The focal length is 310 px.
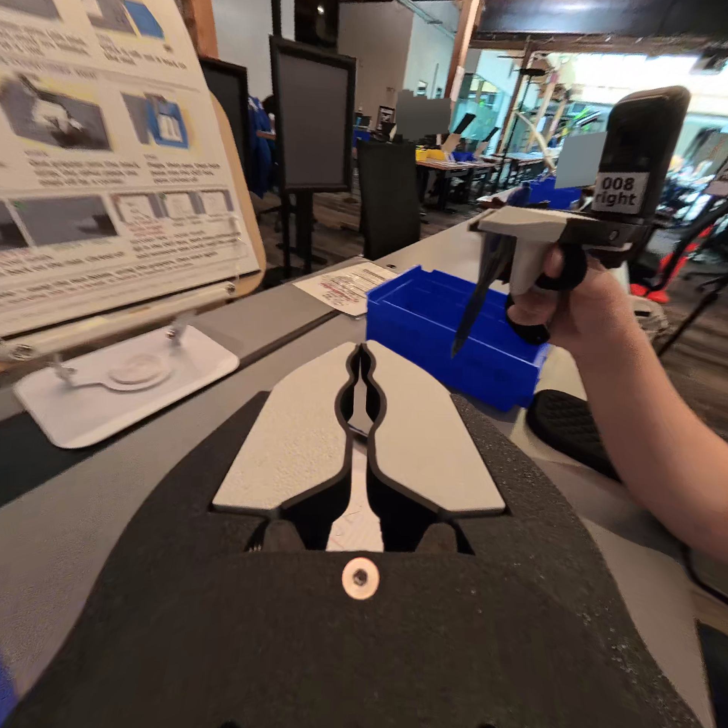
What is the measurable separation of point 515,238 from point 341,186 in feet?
2.91

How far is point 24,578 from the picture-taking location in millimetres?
246

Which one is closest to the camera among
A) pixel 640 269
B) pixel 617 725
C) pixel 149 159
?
pixel 617 725

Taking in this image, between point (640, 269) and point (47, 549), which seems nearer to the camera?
point (47, 549)

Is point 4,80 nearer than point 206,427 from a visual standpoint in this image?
Yes

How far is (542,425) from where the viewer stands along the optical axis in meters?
0.44

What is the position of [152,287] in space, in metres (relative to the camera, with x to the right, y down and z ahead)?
(-0.222, -0.081, 0.323)

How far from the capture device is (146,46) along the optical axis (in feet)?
0.97

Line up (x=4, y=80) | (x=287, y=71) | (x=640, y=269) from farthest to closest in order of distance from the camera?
(x=640, y=269) → (x=287, y=71) → (x=4, y=80)

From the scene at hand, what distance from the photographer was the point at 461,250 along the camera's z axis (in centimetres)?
122.5

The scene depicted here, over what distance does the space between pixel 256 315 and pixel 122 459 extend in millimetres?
335

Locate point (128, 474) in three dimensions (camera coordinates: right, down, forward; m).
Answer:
(-0.246, 0.115, 0.322)

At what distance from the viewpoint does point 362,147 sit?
112.2 cm

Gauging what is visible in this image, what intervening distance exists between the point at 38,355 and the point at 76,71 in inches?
9.63

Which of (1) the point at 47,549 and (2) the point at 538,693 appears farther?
(1) the point at 47,549

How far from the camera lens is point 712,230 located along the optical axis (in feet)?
11.89

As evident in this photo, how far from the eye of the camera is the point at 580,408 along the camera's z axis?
48.6 cm

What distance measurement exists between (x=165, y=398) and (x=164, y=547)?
16.20 inches

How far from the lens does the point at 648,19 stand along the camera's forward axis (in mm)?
3817

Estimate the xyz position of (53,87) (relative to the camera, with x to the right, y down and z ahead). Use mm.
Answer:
(-255, -228, 252)

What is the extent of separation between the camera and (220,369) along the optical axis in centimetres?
46.0

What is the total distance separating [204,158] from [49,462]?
0.37 meters

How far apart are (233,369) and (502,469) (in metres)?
0.46
